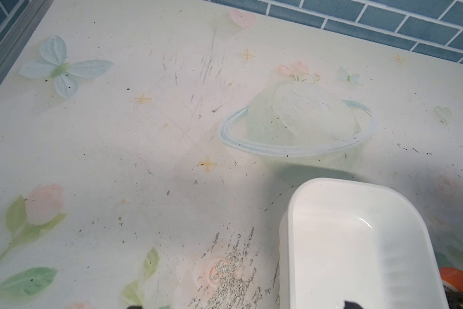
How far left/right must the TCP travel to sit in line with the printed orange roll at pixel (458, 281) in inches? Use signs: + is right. 9.8
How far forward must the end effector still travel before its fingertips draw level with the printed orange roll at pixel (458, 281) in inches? 4.8
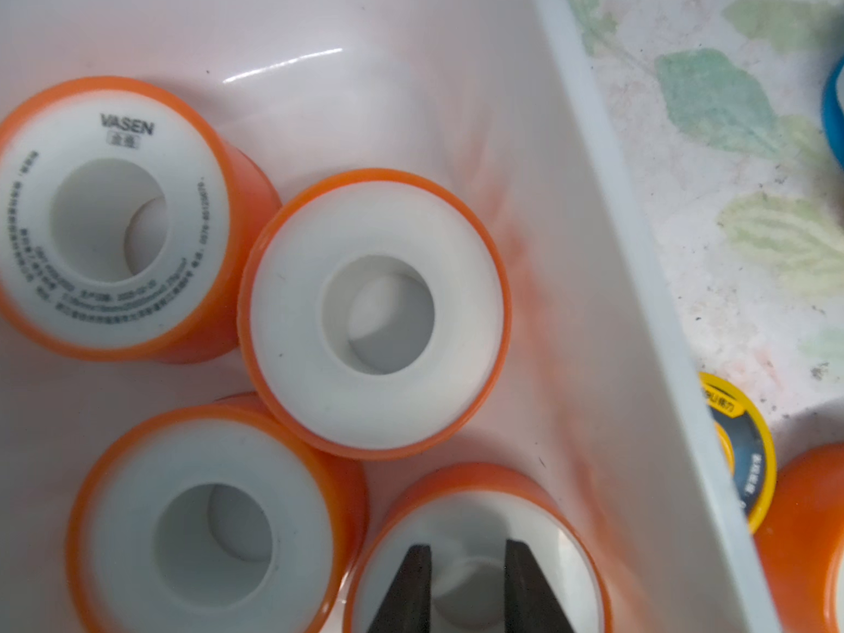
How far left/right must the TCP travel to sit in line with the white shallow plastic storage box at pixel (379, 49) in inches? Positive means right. -1.2
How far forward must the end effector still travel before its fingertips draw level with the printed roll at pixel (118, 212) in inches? 2.0
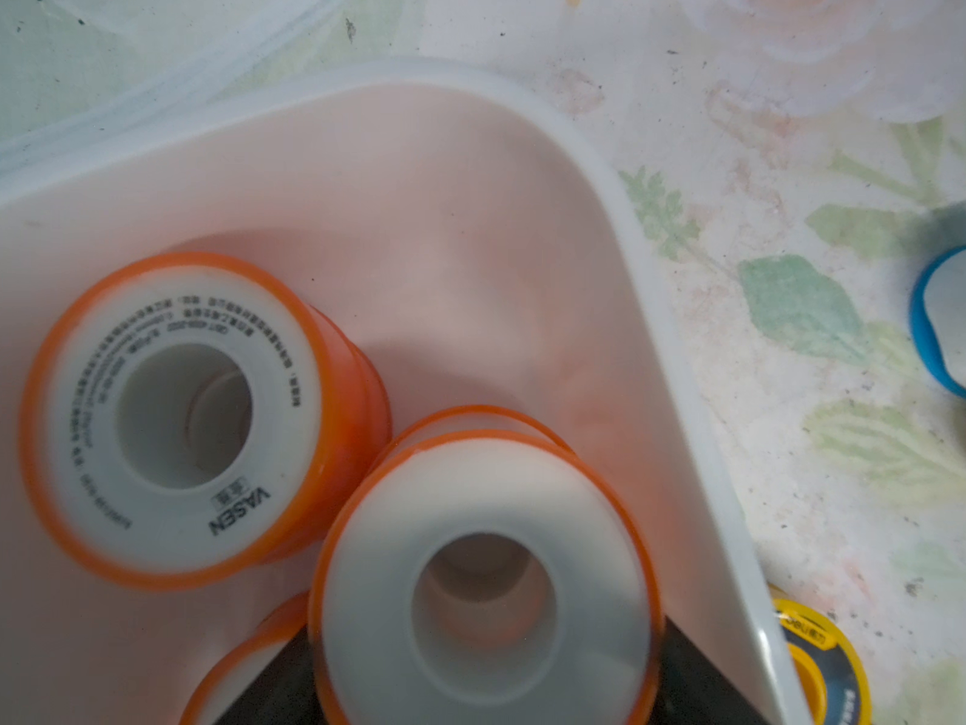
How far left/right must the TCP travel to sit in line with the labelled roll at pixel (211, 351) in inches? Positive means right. -2.5
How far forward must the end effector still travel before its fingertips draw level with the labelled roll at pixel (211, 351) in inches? 1.0
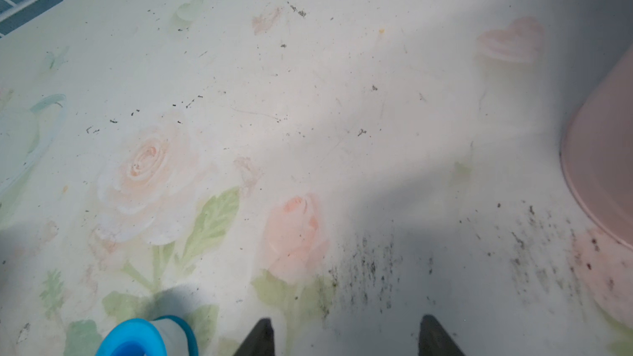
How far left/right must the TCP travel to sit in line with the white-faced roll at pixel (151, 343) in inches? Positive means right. -4.1
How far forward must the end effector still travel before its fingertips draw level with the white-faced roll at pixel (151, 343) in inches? 1.3
